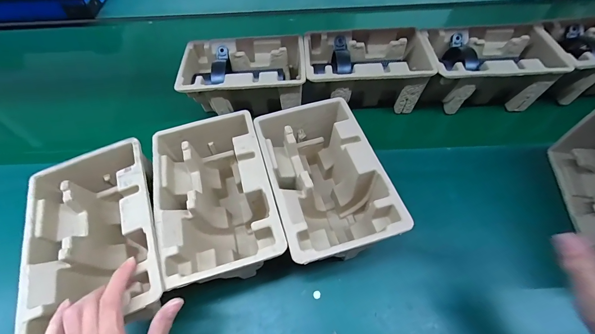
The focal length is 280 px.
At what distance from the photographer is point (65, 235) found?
1.137 ft

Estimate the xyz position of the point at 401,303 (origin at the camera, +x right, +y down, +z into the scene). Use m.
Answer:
(0.140, 0.184, 0.374)

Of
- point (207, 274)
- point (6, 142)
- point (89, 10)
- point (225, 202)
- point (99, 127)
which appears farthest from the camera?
point (99, 127)

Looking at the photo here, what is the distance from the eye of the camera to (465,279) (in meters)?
0.410

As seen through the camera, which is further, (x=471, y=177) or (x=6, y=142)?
(x=6, y=142)

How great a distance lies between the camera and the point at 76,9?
0.751 m

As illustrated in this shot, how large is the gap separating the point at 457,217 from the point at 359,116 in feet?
0.878

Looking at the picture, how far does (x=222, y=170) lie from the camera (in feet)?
1.491

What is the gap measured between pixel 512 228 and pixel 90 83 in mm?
1876

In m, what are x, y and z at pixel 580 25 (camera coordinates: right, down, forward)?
(0.526, -0.263, 0.514)

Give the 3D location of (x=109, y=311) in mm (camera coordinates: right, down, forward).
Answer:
(-171, 132, 251)

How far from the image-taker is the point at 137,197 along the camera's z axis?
1.098 ft

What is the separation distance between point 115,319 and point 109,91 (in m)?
1.663

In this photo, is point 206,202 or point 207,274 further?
point 206,202

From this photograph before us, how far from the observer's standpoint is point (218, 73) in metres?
0.493

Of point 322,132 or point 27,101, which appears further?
point 27,101

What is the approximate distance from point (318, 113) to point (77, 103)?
1644 millimetres

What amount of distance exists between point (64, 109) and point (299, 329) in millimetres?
1754

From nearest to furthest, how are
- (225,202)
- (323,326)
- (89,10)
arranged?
(323,326) < (225,202) < (89,10)

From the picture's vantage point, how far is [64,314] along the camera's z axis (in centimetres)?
25.9

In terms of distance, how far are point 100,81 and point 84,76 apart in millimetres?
72

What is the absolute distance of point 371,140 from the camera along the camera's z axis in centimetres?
59.2

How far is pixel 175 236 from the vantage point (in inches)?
12.76
